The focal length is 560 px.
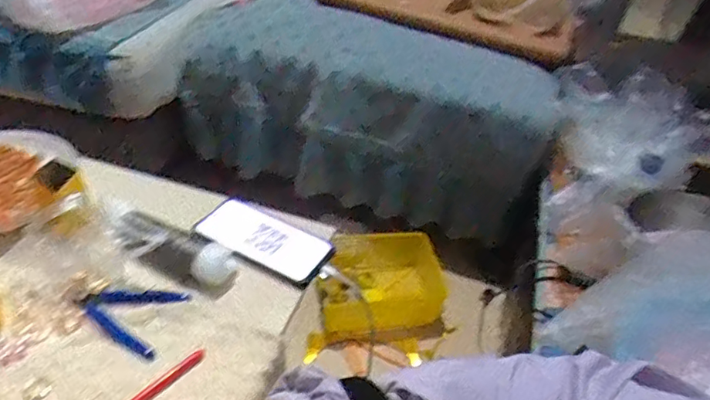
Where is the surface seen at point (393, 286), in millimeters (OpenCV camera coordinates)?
(84, 189, 1226)

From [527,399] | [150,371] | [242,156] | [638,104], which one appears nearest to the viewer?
[527,399]

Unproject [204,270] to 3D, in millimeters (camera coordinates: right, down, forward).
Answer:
(-160, 75, 592)

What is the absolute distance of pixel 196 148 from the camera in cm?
135.5

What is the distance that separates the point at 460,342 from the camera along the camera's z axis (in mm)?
1173

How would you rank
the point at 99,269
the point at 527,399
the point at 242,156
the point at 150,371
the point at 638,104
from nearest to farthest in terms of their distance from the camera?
the point at 527,399, the point at 150,371, the point at 99,269, the point at 638,104, the point at 242,156

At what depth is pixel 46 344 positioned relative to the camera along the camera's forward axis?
1.735 feet

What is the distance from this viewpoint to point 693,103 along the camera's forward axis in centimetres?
113.2

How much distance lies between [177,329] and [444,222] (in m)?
0.860

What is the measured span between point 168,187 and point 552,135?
0.757 meters

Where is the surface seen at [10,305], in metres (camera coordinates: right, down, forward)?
(-0.341, 0.104, 0.552)

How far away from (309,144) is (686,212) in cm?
76.8

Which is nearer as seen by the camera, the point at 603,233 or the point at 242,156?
the point at 603,233

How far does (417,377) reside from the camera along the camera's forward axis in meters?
0.312

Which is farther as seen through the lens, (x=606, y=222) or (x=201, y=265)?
(x=606, y=222)

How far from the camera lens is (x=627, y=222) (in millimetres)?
837

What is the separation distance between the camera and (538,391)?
333 mm

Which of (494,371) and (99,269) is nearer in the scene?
(494,371)

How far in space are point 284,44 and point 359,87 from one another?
0.641 feet

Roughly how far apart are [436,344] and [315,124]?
529mm

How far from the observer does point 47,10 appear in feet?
3.674

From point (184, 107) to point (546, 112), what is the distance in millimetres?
817

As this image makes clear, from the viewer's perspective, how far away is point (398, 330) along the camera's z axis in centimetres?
118.1
